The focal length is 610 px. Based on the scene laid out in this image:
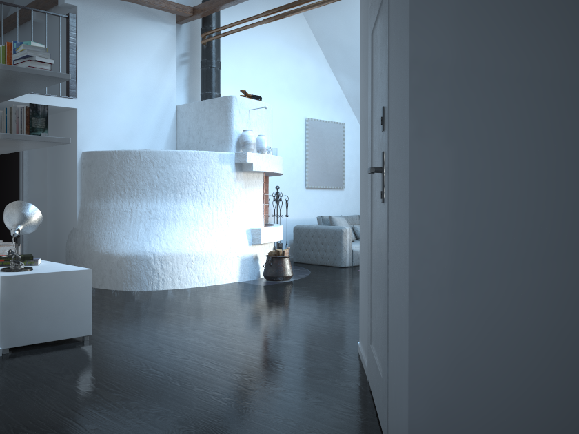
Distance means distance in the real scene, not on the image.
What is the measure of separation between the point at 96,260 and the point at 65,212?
1101mm

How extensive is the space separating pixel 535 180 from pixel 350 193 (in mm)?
9644

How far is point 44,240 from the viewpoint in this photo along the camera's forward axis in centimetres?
808

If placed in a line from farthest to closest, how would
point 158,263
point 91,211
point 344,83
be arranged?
point 344,83
point 91,211
point 158,263

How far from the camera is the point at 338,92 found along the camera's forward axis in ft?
35.9

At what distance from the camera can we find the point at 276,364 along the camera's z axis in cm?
372

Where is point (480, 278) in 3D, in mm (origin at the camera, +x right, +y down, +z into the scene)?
(529, 171, 1695)

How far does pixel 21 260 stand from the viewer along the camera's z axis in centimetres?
453

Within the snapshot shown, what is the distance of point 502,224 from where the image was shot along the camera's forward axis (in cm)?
164

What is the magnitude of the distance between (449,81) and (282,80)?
8.46 meters

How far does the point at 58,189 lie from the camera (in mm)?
7835

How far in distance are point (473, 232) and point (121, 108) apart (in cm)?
682

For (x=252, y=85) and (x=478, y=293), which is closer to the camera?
(x=478, y=293)

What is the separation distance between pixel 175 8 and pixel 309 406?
642cm

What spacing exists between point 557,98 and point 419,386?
91cm

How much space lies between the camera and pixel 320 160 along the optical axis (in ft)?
34.7

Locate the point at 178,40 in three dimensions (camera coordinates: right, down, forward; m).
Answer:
(-1.56, -2.49, 8.60)

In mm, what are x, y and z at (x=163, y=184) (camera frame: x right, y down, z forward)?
(-1478, -385, 7187)

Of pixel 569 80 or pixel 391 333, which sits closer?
pixel 569 80

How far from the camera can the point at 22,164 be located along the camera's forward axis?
25.8ft

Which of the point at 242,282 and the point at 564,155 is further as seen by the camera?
the point at 242,282

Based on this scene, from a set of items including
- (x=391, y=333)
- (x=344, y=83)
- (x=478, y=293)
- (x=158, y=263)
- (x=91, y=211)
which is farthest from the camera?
(x=344, y=83)

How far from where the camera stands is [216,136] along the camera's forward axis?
775 centimetres
